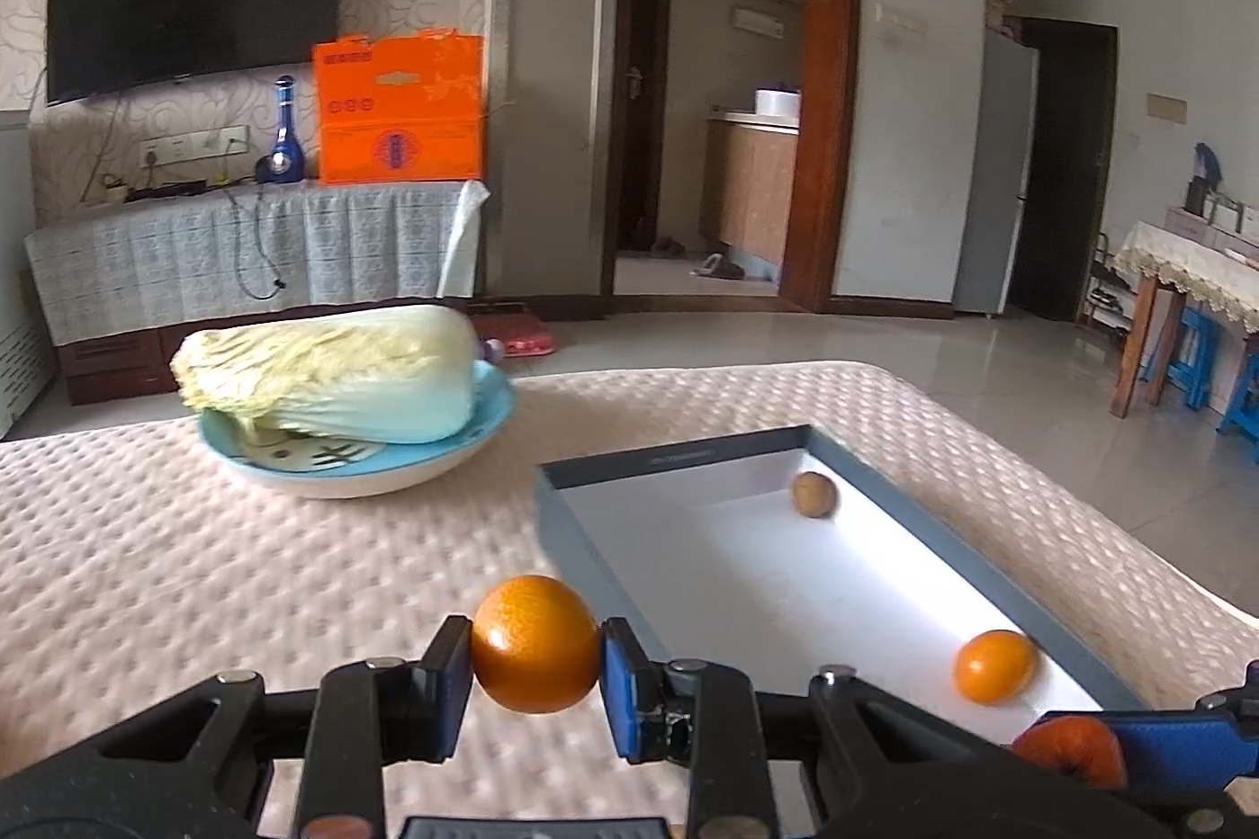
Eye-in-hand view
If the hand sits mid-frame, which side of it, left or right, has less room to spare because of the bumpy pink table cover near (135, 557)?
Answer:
left
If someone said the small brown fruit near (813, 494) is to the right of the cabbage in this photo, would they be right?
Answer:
yes
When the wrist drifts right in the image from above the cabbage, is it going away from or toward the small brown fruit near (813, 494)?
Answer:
toward
